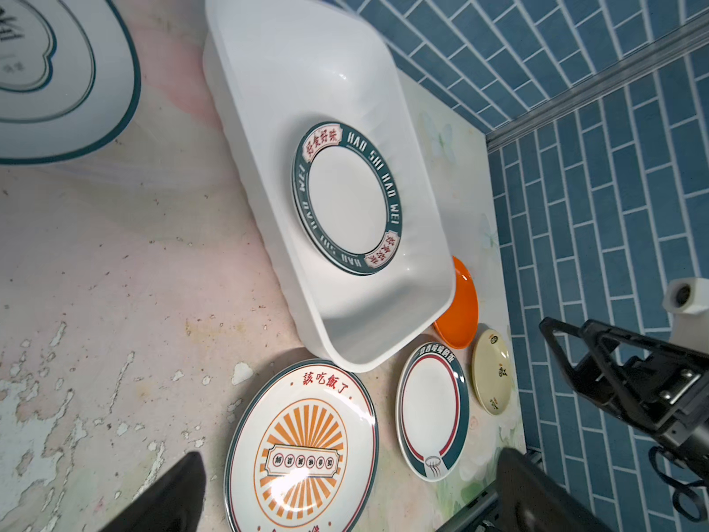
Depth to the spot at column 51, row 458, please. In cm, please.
18.7 centimetres.

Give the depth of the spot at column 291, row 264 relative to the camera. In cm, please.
25.9 centimetres.

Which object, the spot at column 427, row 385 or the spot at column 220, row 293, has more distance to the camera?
The spot at column 427, row 385.

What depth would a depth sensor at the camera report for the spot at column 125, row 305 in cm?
23.1 centimetres.

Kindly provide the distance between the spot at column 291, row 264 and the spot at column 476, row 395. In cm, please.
45.7 centimetres.

